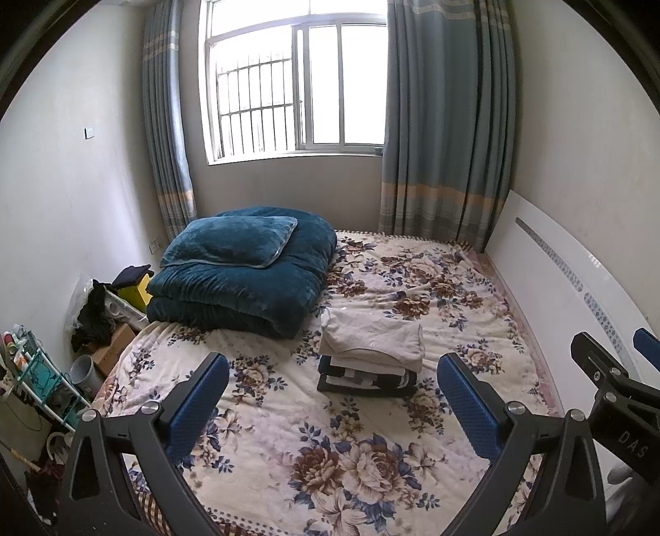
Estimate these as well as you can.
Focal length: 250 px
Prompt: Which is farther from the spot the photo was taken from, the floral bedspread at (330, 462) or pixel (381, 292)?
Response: pixel (381, 292)

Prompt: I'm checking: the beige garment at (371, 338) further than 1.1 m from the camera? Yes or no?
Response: no

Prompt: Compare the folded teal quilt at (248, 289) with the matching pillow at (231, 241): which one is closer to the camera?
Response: the folded teal quilt

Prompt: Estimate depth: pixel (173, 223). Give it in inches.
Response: 71.8 in

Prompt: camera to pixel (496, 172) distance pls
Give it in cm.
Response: 126.6 cm

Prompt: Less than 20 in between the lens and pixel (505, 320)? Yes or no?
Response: no

